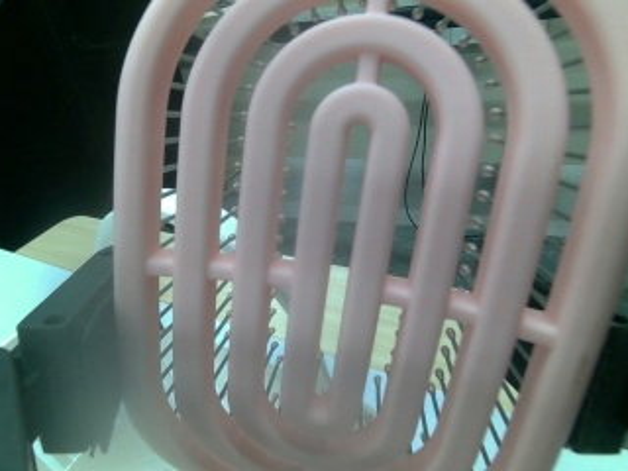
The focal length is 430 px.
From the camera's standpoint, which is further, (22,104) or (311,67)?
(22,104)

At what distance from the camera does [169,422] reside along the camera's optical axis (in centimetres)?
7.2

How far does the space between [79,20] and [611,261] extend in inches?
55.88

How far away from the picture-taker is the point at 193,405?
0.228 ft

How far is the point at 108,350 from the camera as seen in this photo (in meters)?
0.07

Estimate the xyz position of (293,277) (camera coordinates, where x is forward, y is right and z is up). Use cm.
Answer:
(6.6, -0.3, -0.7)

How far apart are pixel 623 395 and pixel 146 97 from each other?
0.09 meters

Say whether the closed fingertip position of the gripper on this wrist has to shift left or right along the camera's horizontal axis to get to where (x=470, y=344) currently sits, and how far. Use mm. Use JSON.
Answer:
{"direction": "right", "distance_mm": 26}

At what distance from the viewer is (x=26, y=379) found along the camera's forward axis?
0.06 metres

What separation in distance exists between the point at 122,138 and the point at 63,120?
57.67 inches

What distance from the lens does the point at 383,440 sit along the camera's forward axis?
6.9cm

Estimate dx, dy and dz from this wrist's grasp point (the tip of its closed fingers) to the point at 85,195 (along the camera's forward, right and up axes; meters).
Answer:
(1.279, -0.784, 0.147)

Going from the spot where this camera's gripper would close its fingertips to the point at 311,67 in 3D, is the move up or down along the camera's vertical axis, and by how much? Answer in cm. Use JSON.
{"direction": "up", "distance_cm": 3.3}

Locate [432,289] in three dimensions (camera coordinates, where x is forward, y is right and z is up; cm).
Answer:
(6.6, 1.8, -0.8)

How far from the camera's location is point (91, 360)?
0.06 metres

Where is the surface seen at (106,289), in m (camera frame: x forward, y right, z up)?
(0.069, -0.035, -0.009)

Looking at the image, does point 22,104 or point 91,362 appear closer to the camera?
point 91,362

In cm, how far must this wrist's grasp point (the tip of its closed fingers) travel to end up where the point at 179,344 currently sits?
5.0

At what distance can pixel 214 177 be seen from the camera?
0.07 m

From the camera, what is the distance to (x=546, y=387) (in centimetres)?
6.8

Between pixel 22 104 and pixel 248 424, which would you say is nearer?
pixel 248 424

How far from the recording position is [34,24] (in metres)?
1.13

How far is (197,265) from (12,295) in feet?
1.25

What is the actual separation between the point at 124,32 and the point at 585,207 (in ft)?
4.34

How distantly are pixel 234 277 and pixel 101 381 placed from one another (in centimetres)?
2.9
